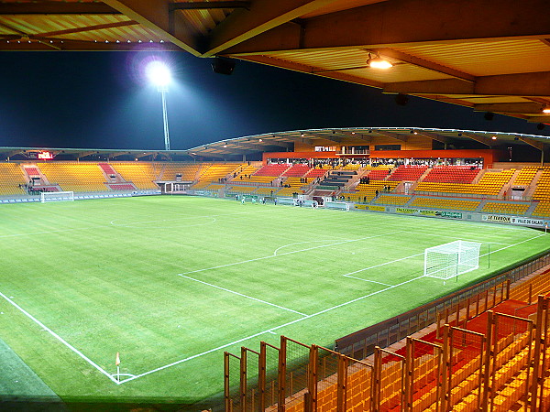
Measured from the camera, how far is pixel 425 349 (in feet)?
33.6

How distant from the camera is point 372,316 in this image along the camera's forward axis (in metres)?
14.3

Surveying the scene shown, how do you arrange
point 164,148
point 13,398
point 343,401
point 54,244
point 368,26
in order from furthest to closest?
point 164,148, point 54,244, point 13,398, point 343,401, point 368,26

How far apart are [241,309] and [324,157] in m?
51.5

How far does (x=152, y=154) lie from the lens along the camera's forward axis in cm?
7769

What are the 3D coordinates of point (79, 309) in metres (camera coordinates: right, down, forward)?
(-6.72, 3.54, 14.63)

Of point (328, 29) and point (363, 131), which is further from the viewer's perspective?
point (363, 131)

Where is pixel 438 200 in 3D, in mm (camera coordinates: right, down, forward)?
(17573, -541, 45750)

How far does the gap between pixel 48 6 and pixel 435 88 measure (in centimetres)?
736

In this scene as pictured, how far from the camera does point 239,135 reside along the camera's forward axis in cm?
7269

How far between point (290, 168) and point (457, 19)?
63868 millimetres

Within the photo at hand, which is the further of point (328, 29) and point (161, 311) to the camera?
point (161, 311)

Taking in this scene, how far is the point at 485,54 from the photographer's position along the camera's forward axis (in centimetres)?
669

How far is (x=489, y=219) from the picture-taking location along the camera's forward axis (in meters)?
38.3

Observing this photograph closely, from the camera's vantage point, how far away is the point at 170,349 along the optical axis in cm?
1162

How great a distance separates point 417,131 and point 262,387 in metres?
46.6

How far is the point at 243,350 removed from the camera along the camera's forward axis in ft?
24.8

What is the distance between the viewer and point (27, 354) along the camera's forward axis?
1114cm

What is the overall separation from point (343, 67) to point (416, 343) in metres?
7.30

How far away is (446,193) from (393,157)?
37.6 feet

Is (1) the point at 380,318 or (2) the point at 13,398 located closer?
(2) the point at 13,398

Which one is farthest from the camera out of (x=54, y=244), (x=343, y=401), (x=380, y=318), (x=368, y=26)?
(x=54, y=244)

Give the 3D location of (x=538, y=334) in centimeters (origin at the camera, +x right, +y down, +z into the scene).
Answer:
(347, 170, 561)
